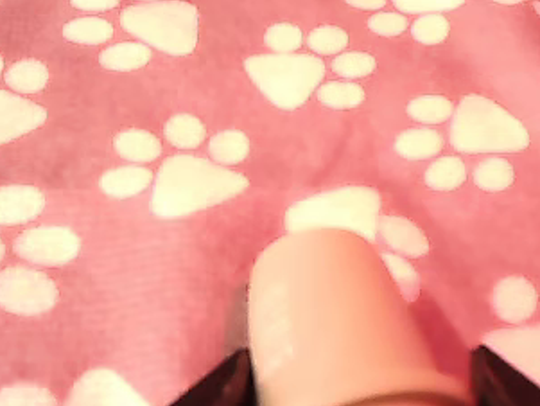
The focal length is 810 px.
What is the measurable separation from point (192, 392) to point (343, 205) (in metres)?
0.07

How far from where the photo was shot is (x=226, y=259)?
15.8 cm

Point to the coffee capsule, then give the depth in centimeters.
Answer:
(348, 405), 10.1 centimeters

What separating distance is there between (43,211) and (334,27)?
88 millimetres

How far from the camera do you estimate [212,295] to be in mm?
152

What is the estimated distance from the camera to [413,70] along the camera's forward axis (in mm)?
198

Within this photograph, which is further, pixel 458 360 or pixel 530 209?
pixel 530 209

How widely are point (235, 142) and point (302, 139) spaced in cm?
1.5

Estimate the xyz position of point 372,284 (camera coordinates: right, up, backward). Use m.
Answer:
(0.016, -0.013, -0.129)

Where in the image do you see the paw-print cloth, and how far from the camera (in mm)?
(108, 115), 179 mm

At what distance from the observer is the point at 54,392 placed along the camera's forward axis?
13.8cm

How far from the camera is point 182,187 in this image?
0.17 metres

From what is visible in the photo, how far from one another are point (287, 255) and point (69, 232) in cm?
4.6

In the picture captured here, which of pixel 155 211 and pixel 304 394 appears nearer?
pixel 304 394

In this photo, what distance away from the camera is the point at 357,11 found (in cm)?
21.1

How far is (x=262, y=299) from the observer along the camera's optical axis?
133mm

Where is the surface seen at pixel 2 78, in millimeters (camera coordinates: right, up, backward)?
(-59, 28, -185)

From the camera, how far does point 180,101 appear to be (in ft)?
0.61
